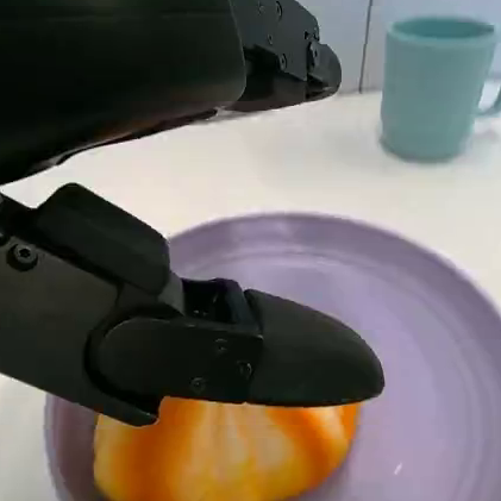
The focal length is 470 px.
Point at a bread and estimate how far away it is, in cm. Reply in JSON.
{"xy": [224, 453], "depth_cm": 15.1}
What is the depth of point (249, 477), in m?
0.150
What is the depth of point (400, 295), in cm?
24.4
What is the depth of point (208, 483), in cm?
14.7
